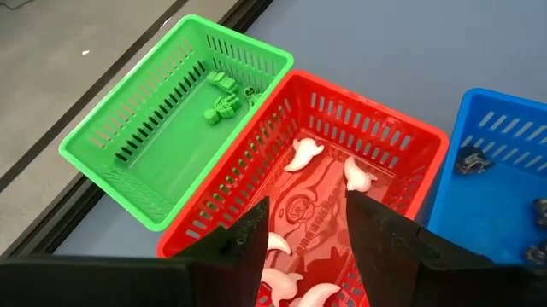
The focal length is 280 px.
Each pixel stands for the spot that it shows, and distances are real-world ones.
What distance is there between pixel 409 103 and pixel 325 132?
8.0 centimetres

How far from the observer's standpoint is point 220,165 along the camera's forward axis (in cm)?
17.3

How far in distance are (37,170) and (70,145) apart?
4.291ft

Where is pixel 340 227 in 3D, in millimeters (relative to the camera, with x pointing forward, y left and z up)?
(200, -47, -51)

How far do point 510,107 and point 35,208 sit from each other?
1.475m

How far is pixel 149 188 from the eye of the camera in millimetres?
227

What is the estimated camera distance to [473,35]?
9.91 inches

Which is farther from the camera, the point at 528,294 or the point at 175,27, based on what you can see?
the point at 175,27

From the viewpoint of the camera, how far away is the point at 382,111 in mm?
173

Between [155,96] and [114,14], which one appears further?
[114,14]

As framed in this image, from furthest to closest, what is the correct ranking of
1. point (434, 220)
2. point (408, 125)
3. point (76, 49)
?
point (76, 49)
point (408, 125)
point (434, 220)

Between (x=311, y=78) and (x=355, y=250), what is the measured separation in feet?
0.424

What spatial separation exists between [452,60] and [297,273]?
226mm

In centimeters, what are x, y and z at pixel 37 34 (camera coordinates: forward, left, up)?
(152.2, 132.6, 67.8)

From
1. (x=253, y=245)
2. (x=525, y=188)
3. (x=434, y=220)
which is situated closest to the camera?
(x=253, y=245)

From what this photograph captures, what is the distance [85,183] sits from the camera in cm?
23.2

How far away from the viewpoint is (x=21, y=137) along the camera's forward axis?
1.252 meters

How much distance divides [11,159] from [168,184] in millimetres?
1464

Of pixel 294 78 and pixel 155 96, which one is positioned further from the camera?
pixel 155 96

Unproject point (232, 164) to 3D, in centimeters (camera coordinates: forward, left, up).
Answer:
(18.1, 2.8, -0.5)

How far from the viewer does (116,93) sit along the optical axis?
0.212 m

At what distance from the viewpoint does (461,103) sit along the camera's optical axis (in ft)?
0.547

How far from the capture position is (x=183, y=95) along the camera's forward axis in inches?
10.27
